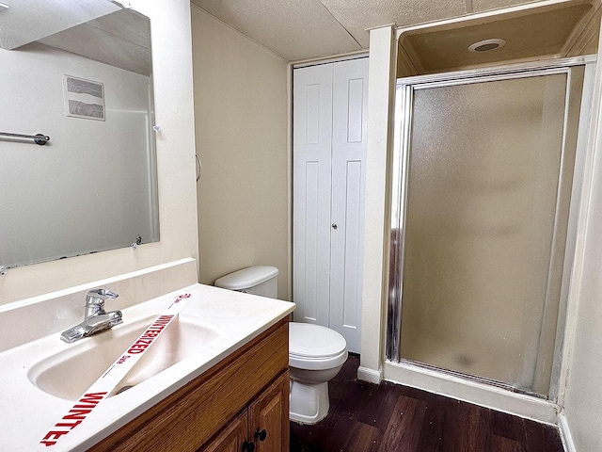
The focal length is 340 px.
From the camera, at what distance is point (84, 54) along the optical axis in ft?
3.46

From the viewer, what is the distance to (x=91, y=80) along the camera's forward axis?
3.51ft

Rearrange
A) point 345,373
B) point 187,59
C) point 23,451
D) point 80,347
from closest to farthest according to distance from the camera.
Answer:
1. point 23,451
2. point 80,347
3. point 187,59
4. point 345,373

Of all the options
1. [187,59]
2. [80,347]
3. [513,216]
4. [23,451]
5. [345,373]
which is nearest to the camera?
[23,451]

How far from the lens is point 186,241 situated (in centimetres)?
142

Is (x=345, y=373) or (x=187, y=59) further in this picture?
(x=345, y=373)

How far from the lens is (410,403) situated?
1954mm

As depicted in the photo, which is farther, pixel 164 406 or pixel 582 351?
pixel 582 351

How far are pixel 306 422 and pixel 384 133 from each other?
163 centimetres

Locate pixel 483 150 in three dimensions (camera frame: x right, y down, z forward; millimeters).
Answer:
(1012, -419, 1882)

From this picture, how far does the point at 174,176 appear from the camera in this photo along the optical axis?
4.44 feet

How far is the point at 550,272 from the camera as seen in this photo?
70.0 inches

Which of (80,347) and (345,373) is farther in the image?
(345,373)

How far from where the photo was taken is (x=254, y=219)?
2232 millimetres

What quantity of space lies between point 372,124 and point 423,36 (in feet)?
2.16

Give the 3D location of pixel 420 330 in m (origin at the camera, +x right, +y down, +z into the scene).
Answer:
(0.75, 0.66, 2.13)

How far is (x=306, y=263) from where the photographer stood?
261 cm

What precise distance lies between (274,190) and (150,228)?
124 centimetres

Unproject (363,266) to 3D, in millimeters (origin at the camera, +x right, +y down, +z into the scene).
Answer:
(396, 253, 2152)

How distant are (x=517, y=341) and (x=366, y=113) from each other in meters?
1.64

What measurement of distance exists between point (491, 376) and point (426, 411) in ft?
1.46

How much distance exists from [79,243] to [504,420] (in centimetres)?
216

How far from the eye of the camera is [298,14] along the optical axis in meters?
1.74
